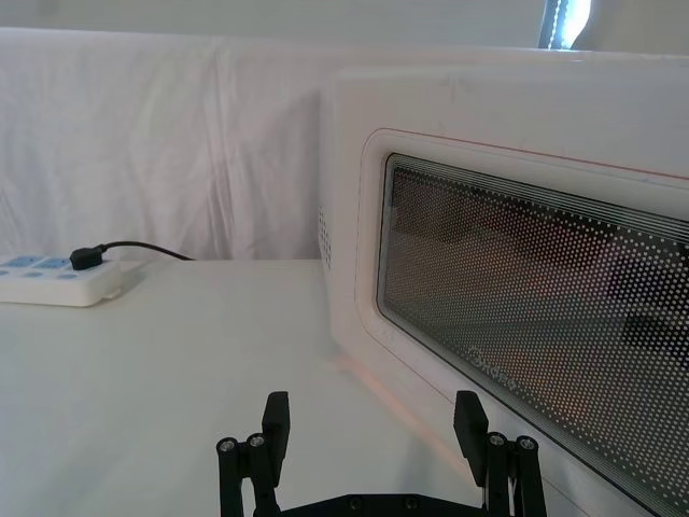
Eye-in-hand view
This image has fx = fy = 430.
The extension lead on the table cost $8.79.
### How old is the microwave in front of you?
I can't tell the microwave's age from what I see.

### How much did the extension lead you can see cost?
The extension lead cost $8.79.

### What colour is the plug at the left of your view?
Black

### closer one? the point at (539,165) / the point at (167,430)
The point at (539,165).

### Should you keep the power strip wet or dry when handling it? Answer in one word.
Dry

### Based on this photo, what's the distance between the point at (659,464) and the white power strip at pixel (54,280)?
Around 54.5 centimetres.

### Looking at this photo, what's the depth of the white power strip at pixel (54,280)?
Around 46.9 centimetres.

